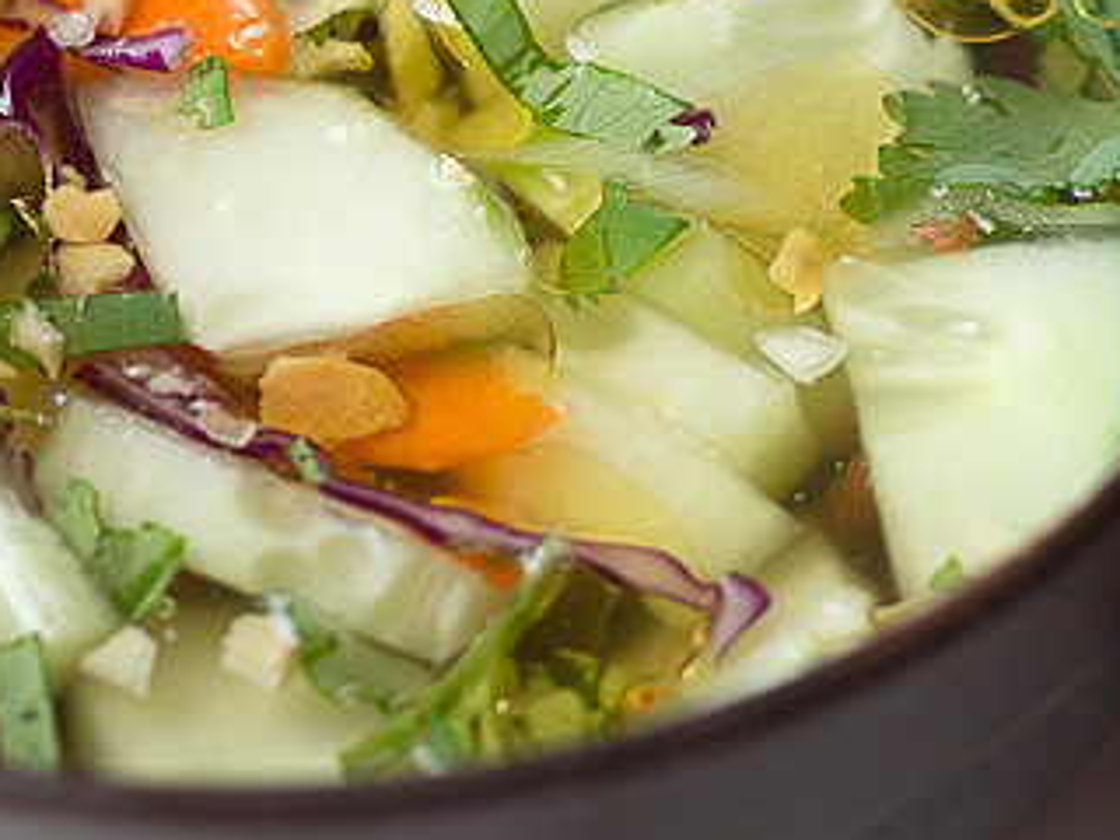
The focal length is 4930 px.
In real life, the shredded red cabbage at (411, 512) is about 4.1 centimeters long.
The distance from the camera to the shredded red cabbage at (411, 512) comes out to 27.6 centimeters.
